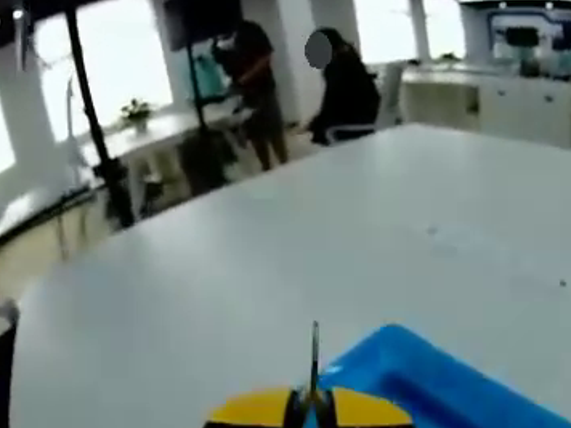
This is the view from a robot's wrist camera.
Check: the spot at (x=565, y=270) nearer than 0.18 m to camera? No
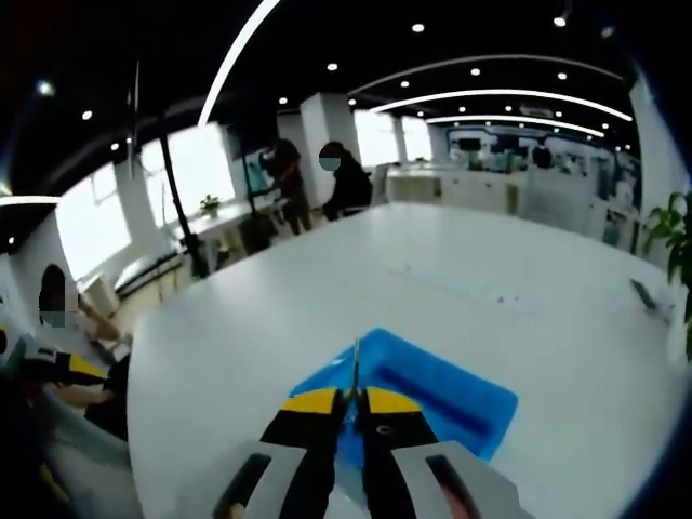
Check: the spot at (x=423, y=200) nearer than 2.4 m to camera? No
